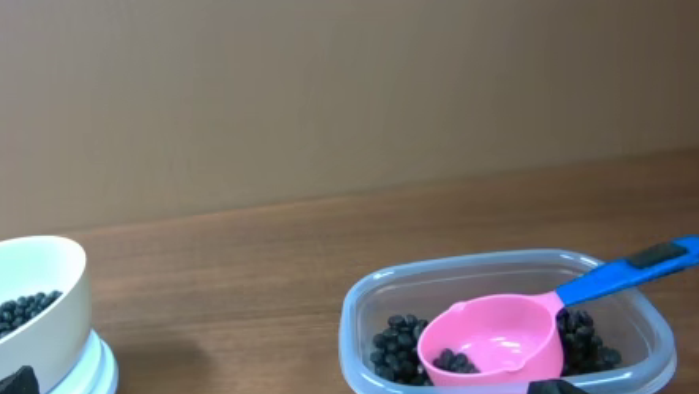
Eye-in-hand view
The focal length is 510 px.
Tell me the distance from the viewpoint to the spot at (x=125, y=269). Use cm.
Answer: 52.8
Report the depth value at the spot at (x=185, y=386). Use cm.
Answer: 35.8
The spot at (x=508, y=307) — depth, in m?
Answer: 0.297
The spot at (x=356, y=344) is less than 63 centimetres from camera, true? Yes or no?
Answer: Yes.
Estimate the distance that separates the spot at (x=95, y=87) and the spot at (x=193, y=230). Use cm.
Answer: 20.3
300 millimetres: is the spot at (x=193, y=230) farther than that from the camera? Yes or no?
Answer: Yes.
